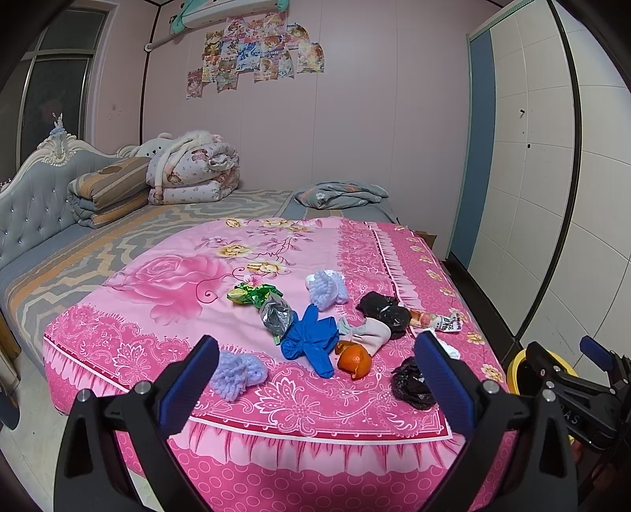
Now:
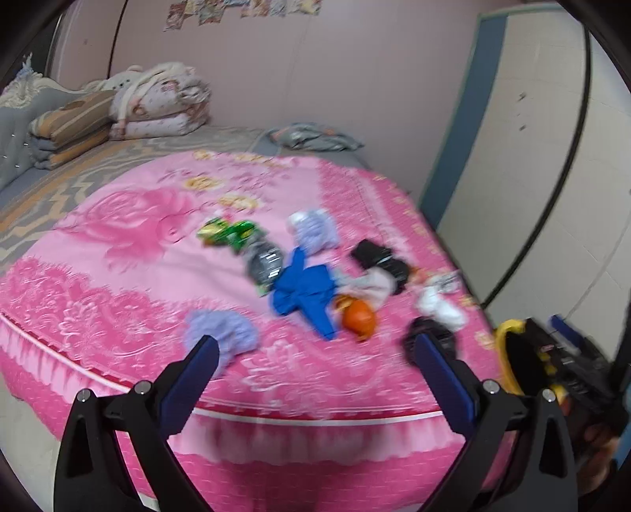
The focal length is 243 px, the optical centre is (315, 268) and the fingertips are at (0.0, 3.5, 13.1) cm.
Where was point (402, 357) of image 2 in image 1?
[390, 391]
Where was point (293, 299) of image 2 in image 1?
[299, 346]
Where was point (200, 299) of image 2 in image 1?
[227, 346]
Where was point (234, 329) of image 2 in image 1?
[247, 366]
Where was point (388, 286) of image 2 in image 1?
[381, 333]
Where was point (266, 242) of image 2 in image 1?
[280, 302]
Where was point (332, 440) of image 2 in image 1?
[316, 453]
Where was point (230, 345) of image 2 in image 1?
[244, 377]
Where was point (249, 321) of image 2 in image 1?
[262, 362]
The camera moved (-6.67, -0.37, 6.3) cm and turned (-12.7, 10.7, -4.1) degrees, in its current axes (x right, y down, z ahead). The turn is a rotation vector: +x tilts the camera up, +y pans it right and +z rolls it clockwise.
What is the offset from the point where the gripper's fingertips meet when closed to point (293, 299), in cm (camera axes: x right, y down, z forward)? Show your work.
Same point in image 1: (299, 346)
Lens distortion: small
With the camera's turn undone = (299, 346) rotated by (12.7, -10.7, 4.1) degrees = (250, 288)
Disparity in x = 250 − 293 = -43 px
Pixels from centre = 250 − 315 = -65 px
Depth = (focal length × move right − pixels from centre × move ahead) ÷ disparity = (243 × (-6.67) − (-65) × 6.3) ÷ (-43) = (-1620.81 − (-409.5)) ÷ (-43) = -1211.31 ÷ (-43) = 28.2 cm
Right of the camera = (x − centre x) × depth ÷ focal length = (293 − 315) × 28.2 ÷ 243 = -2.6 cm
Down from the camera = (y − centre y) × depth ÷ focal length = (299 − 268) × 28.2 ÷ 243 = 3.6 cm
From the fingertips = (right, down, depth) − fingertips = (-2.6, 3.6, 28.2) − (0.0, 3.5, 13.1) = (-2.6, 0.1, 15.1) cm
Would closing now pinch that exact spot? no
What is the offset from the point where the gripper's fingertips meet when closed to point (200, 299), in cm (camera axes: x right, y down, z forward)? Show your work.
Same point in image 1: (227, 346)
Lens distortion: small
With the camera's turn undone = (227, 346) rotated by (12.7, -10.7, 4.1) degrees = (173, 286)
Disparity in x = 173 − 200 = -27 px
Pixels from centre = 173 − 315 = -142 px
Depth = (focal length × move right − pixels from centre × move ahead) ÷ disparity = (243 × (-6.67) − (-142) × 6.3) ÷ (-27) = (-1620.81 − (-894.6)) ÷ (-27) = -726.21 ÷ (-27) = 26.9 cm
Right of the camera ≈ -14.0 cm
Down from the camera ≈ 3.7 cm
From the fingertips = (right, down, depth) − fingertips = (-14.0, 3.7, 26.9) − (0.0, 3.5, 13.1) = (-14.0, 0.2, 13.8) cm
Would closing now pinch that exact spot? no
